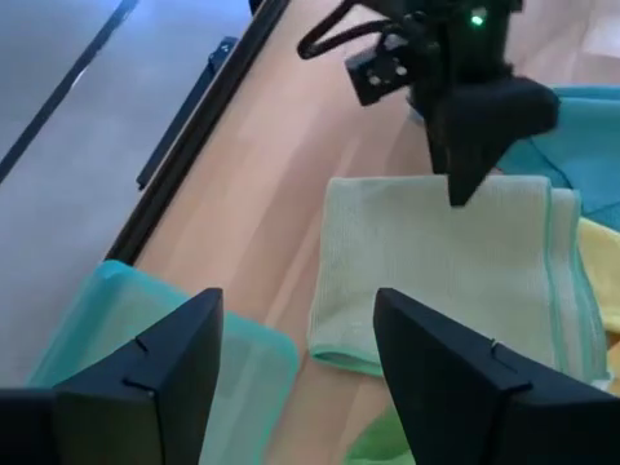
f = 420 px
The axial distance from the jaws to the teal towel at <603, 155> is 284 mm.
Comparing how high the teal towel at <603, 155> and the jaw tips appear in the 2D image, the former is higher.
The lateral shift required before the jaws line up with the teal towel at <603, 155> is 300 mm to the right.
